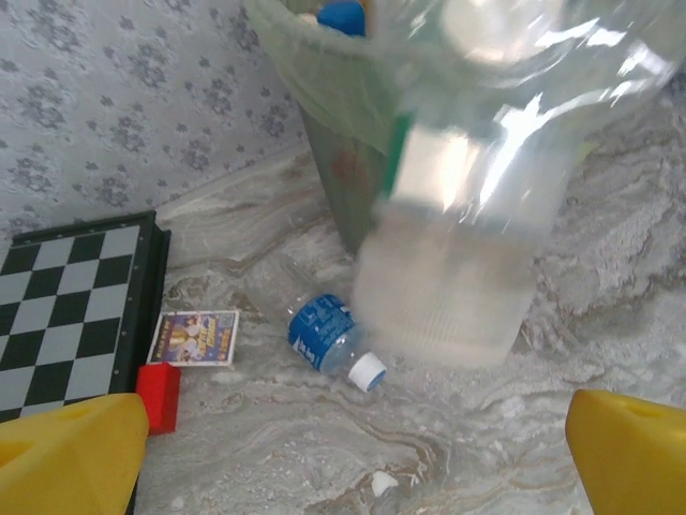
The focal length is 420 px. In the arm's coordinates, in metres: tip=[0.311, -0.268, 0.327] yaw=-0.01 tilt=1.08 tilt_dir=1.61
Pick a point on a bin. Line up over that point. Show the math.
Bin: pixel (321, 75)
Where the gripper would land: below the image
Gap right in the image ≈ -0.022 m
Gap up in the image ≈ 0.199 m
Image right, in the arm's axes = (cos(yaw), sin(yaw)) = (cos(-0.01), sin(-0.01)) = (1.000, -0.010)
Image up, in the arm's axes = (-sin(yaw), cos(yaw)) = (0.010, 1.000)
Move = gap right × image right + gap up × image up = -0.022 × (1.000, -0.010) + 0.199 × (0.010, 1.000) = (-0.020, 0.199) m
Goal = tip + move = (0.311, -0.268) + (-0.020, 0.199) = (0.291, -0.069) m
Length of the move = √((-0.020)² + 0.199²) = 0.200 m
Lined up to begin with (within 0.02 m)? 0.200 ≥ 0.02, so no
